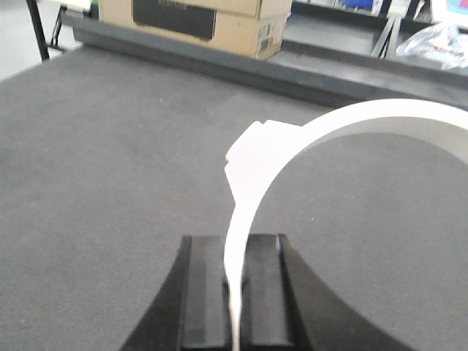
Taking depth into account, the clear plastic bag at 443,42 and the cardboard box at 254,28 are 84.8 cm apart.
